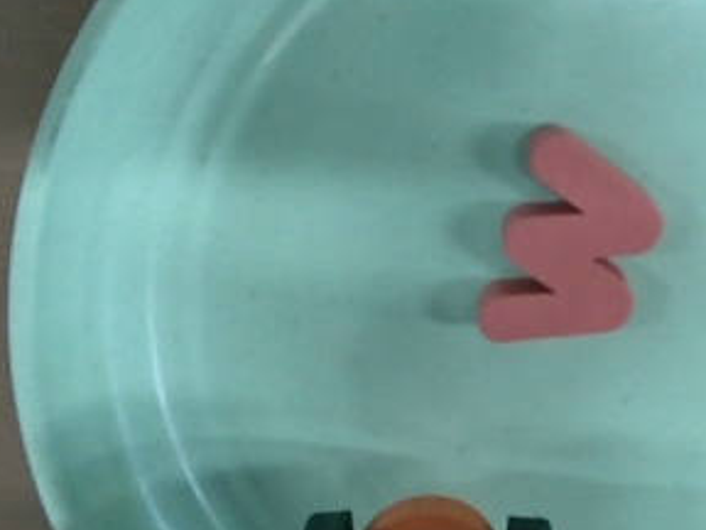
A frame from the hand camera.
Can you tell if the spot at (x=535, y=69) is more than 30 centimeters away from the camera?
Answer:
no
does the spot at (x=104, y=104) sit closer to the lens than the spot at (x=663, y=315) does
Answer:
yes
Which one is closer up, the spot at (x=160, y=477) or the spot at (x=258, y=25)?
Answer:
the spot at (x=258, y=25)
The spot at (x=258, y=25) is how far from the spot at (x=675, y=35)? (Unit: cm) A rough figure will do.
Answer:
6 centimeters
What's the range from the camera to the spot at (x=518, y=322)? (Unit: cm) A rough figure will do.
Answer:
16 centimeters
